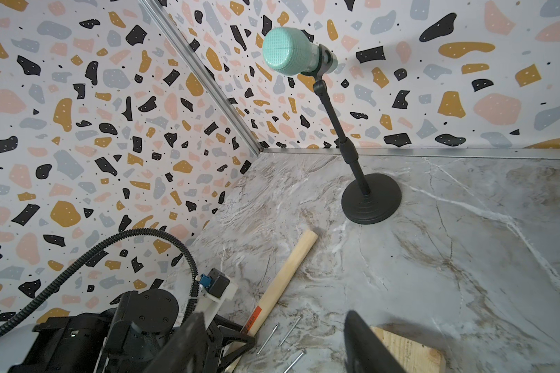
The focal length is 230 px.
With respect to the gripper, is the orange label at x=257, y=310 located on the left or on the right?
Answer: left
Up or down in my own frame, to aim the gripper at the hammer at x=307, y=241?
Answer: down
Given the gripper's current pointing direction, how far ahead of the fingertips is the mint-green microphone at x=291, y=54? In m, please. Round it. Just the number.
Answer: 0.21
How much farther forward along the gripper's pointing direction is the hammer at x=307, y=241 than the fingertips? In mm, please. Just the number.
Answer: 328
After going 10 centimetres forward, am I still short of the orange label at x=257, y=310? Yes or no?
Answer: yes
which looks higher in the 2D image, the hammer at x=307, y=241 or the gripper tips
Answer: the hammer at x=307, y=241
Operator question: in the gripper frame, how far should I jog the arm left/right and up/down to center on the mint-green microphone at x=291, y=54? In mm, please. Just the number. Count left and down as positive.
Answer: [-16, -99]
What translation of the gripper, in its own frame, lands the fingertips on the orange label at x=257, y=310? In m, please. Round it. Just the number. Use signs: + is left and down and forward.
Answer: [0.03, 0.29, 0.24]
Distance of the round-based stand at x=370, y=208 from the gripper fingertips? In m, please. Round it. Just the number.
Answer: 0.40
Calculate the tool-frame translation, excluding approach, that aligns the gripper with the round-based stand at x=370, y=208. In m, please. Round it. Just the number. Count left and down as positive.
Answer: [-0.18, 0.14]
